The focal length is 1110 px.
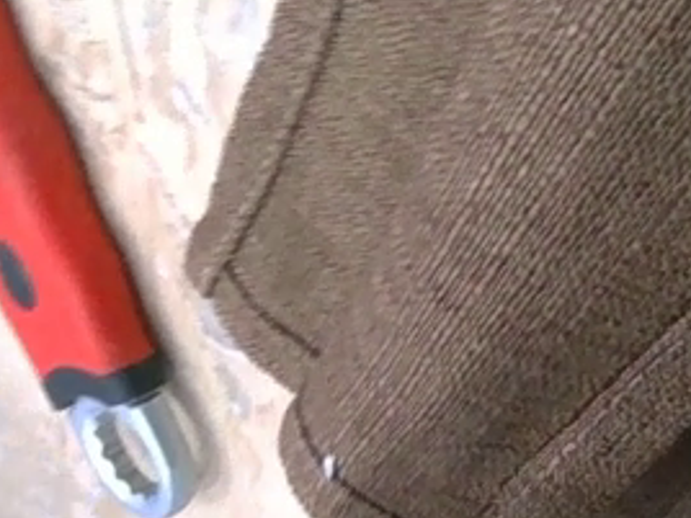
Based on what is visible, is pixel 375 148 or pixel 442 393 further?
pixel 375 148

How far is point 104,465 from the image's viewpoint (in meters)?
0.24

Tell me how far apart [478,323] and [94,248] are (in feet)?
0.36

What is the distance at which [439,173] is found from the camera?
0.407 ft

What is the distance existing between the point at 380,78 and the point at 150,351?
8.8cm

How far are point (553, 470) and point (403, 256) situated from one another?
30 mm

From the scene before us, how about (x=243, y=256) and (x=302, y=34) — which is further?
(x=243, y=256)

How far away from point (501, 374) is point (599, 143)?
2.9 centimetres

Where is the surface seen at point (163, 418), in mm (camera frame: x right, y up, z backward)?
(-34, -31, -218)

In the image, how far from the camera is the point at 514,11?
4.54 inches

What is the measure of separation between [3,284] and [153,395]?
3.7 cm

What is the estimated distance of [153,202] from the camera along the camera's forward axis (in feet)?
0.67

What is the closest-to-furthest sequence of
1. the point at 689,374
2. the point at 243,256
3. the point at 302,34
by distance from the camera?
the point at 689,374 → the point at 302,34 → the point at 243,256

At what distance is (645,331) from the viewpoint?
0.384 ft

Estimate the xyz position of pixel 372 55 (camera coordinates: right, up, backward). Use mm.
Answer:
(4, 26, -151)

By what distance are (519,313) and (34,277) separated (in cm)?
12.3

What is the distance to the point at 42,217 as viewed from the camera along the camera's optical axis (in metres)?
0.21

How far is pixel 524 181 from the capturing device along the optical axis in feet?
0.38

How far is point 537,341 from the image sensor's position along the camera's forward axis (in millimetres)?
121

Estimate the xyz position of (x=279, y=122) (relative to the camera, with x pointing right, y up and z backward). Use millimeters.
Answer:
(-9, 19, -167)

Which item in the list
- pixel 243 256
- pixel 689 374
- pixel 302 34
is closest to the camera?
pixel 689 374

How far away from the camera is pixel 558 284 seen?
0.12 metres

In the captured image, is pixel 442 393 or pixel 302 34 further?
pixel 302 34
